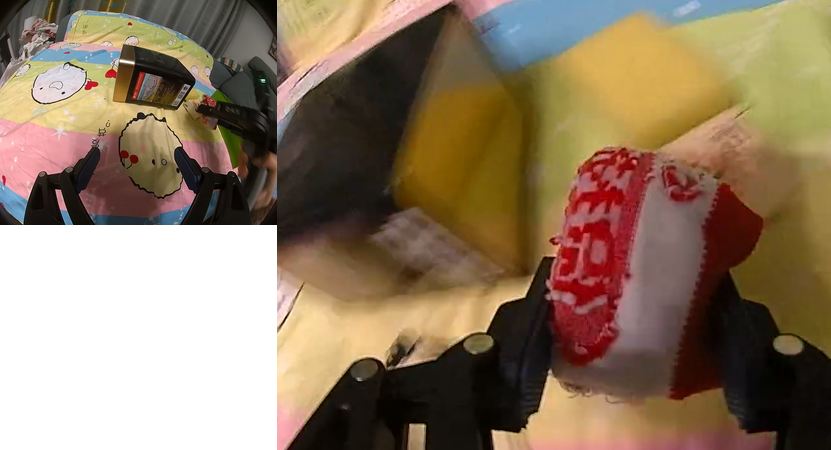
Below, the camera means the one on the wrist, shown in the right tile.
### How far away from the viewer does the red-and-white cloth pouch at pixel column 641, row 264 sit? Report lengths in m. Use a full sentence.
The depth of the red-and-white cloth pouch at pixel column 641, row 264 is 0.093 meters.

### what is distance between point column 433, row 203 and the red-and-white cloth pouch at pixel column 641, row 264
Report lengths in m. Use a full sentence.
The Euclidean distance from point column 433, row 203 to the red-and-white cloth pouch at pixel column 641, row 264 measures 0.077 meters.

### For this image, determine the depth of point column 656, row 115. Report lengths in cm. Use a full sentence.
From where the picture was taken, point column 656, row 115 is about 17.5 centimeters away.

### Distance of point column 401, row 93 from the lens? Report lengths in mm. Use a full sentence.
Relative to the camera, point column 401, row 93 sits at a depth of 142 millimeters.

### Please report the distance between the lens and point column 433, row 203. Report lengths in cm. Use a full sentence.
In camera coordinates, point column 433, row 203 has a depth of 13.5 centimeters.

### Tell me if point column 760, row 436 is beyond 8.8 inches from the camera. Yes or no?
no

